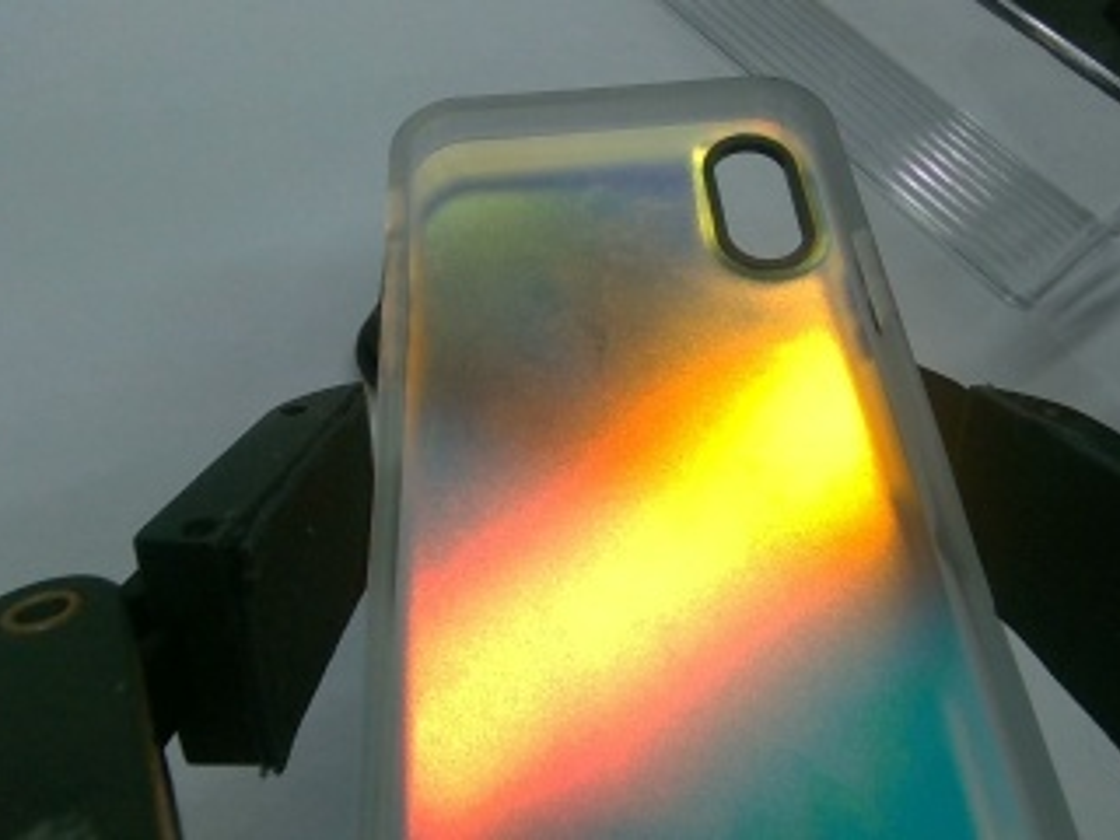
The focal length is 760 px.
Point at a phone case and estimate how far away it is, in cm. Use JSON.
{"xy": [691, 656], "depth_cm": 7.9}
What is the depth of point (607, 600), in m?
0.082
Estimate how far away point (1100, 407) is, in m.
0.250
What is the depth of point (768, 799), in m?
0.073
